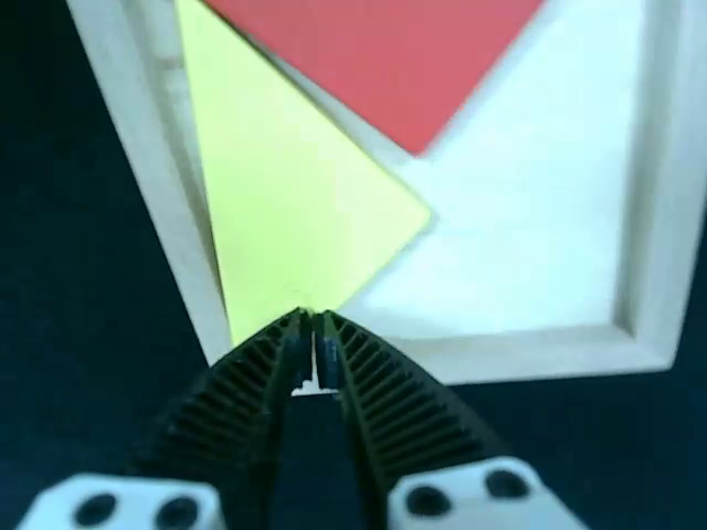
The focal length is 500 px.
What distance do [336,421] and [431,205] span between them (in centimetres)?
7.8

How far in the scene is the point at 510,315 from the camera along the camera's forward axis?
0.140 meters

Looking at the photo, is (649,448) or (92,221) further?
(649,448)

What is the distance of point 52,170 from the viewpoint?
124 millimetres

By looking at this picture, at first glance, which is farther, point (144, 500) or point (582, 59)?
point (582, 59)

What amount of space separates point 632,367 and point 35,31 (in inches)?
6.78

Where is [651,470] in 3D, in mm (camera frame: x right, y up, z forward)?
(98, -69, 161)

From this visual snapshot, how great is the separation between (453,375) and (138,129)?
10.7 cm

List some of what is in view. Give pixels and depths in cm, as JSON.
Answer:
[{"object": "yellow triangle", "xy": [283, 189], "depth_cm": 12.5}]

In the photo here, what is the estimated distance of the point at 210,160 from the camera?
12.1 centimetres

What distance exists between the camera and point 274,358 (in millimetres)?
112

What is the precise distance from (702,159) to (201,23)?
115 millimetres

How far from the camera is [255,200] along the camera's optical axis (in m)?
0.127

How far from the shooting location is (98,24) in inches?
4.25

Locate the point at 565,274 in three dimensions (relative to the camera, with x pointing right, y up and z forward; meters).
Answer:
(0.058, -0.004, 0.133)

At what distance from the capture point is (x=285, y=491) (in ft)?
0.579

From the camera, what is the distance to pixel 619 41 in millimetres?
107

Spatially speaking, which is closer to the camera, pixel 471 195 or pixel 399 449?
pixel 399 449
